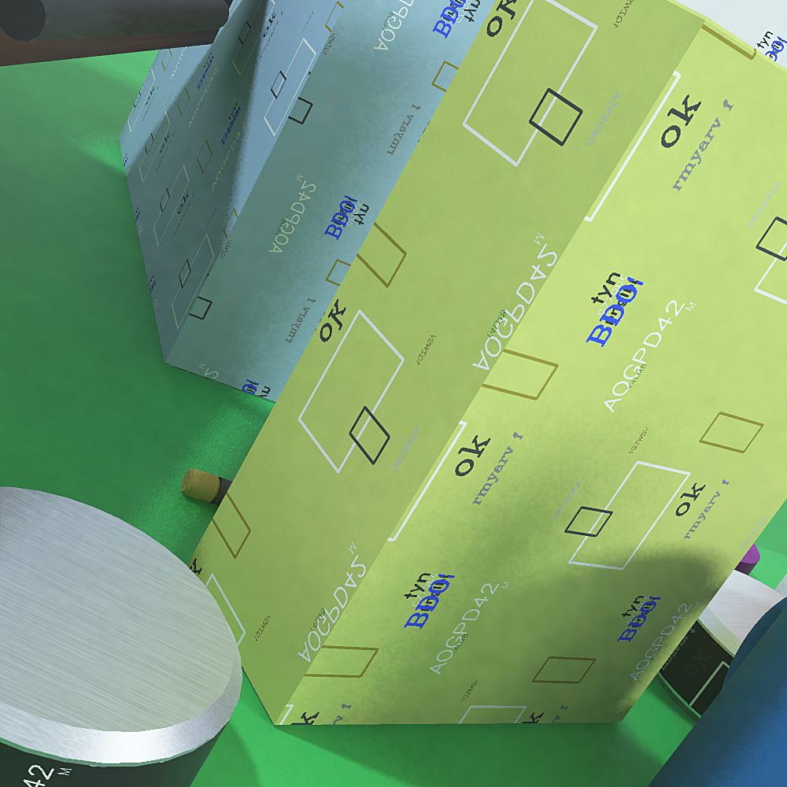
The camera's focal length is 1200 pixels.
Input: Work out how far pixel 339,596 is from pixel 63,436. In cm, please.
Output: 13
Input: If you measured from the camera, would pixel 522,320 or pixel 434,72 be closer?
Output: pixel 522,320
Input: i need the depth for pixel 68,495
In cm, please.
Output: 36
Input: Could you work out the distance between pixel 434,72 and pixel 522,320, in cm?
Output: 20
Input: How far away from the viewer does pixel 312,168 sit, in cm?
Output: 45
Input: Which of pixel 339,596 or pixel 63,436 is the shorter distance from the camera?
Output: pixel 339,596
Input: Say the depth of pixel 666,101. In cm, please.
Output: 25
